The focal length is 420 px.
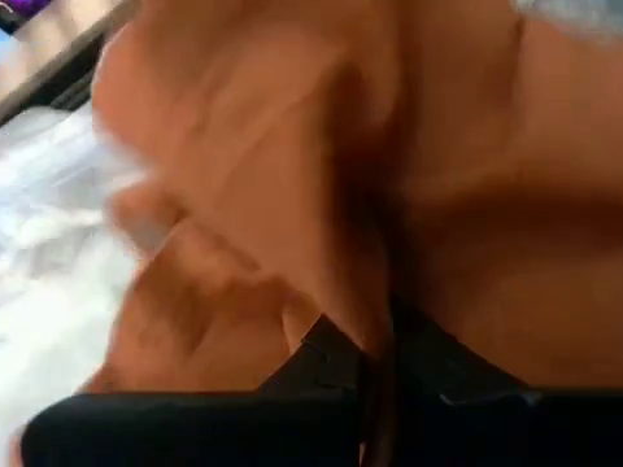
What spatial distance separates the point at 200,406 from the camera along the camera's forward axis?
0.035 metres

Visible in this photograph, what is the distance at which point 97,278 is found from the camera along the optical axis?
0.243 meters

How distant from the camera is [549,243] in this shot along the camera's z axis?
0.355 feet

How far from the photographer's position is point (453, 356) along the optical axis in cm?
6.7

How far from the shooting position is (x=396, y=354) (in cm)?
7.3

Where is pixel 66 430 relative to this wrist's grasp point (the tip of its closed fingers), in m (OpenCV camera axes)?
(-0.034, -0.003, -0.073)

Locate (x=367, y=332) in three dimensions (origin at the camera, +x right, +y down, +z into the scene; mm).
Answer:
(11, 18, 78)

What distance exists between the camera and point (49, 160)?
265 mm

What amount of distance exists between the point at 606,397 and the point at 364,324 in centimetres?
4.9

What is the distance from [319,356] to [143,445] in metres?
0.036

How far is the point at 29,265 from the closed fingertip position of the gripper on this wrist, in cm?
23.6

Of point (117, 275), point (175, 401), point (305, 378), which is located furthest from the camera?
point (117, 275)

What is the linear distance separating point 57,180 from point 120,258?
0.066 meters

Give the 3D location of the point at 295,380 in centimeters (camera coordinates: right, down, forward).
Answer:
(-0.2, 2.1, 6.1)

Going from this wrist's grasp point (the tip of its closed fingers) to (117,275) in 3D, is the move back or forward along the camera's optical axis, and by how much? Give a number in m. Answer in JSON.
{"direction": "forward", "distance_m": 0.130}

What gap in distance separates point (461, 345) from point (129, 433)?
5.4cm

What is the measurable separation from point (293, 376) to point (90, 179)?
241mm

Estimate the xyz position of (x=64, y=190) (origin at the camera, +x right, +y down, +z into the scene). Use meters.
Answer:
(-0.149, -0.026, 0.256)

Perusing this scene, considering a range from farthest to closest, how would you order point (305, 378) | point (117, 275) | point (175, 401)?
point (117, 275)
point (305, 378)
point (175, 401)

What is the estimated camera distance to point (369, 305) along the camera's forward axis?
8.3cm

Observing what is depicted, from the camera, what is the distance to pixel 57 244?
0.253 m

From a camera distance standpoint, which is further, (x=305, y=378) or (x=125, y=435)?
(x=305, y=378)

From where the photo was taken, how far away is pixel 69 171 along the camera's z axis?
10.19 inches

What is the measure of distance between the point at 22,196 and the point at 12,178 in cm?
2.3

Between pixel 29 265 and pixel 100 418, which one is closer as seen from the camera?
pixel 100 418

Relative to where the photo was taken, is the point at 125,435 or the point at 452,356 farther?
the point at 452,356
